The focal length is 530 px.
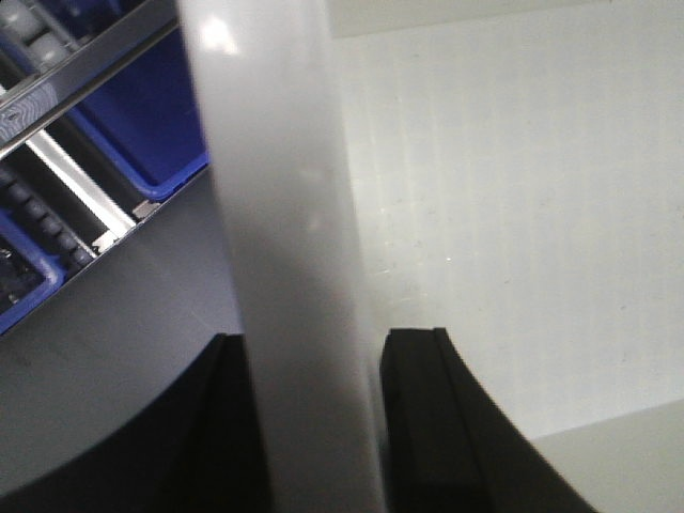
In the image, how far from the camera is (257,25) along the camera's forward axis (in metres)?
0.065

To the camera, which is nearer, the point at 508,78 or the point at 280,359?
the point at 280,359

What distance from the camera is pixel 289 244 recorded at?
0.070m

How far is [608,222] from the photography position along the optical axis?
30.7 cm

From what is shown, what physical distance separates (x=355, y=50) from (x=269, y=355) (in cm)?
23.1

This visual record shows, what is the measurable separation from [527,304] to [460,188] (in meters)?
0.078

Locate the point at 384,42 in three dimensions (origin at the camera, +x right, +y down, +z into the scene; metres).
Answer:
(0.029, -0.101, 0.277)

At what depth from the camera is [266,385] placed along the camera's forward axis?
0.239 feet

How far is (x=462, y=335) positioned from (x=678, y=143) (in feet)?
0.552

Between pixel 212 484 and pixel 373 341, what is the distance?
0.215 metres

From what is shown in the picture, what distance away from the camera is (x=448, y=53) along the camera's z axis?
0.923 ft

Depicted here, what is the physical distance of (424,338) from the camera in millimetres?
102

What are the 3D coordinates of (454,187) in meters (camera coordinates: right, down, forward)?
(0.069, -0.026, 0.292)

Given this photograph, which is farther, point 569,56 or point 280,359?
point 569,56

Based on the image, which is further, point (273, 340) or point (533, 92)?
point (533, 92)

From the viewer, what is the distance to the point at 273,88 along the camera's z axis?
67 mm

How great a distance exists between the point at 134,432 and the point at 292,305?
31 mm

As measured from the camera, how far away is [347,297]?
72 millimetres

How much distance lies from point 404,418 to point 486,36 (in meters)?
0.255

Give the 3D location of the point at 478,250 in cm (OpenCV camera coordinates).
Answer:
(8.4, 0.9, 29.7)

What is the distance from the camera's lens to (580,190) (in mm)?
303
